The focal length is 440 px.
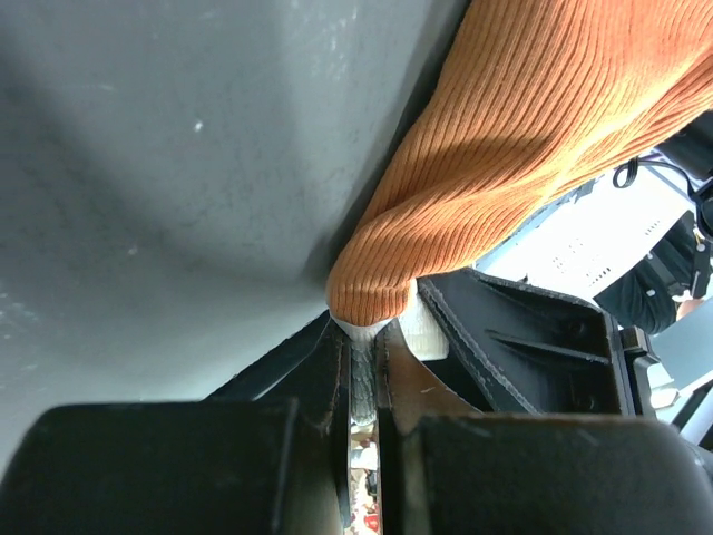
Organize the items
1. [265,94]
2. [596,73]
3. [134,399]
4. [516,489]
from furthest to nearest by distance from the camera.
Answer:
[134,399] > [596,73] > [265,94] > [516,489]

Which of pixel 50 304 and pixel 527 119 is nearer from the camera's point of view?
pixel 50 304

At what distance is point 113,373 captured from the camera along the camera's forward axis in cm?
9.0

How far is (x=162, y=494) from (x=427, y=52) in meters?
0.08

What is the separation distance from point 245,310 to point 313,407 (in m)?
0.05

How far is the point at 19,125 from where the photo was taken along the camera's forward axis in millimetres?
42

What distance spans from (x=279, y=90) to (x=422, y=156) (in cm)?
4.4

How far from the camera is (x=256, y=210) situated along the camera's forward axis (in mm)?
81

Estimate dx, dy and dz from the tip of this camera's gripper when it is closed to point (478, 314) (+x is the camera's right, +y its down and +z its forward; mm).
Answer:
(41, -2, 7)

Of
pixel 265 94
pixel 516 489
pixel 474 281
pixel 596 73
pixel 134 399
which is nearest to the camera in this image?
pixel 516 489

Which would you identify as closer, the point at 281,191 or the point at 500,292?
the point at 281,191

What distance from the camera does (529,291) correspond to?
0.563 feet

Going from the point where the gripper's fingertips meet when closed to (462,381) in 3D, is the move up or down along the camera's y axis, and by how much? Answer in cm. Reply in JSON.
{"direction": "down", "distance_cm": 2.6}

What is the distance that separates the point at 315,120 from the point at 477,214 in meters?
0.05

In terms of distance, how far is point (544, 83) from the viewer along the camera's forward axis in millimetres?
81

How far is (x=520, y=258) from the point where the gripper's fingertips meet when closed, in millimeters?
368

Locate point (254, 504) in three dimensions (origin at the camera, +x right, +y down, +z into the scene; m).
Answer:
(-0.007, 0.016, 0.030)

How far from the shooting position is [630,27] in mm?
82

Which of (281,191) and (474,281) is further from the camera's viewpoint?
(474,281)

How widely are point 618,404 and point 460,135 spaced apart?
0.383 feet

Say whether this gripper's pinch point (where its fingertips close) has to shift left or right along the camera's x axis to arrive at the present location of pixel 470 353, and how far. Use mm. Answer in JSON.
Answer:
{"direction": "right", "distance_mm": 36}

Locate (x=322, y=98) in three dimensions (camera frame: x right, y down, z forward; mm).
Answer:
(-6, -27, 70)

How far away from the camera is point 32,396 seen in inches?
3.02

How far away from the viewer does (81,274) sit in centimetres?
6.3

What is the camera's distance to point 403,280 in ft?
0.39

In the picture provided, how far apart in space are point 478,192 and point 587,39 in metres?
0.04

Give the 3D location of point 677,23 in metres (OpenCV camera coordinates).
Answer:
(0.064, -0.049, 0.087)
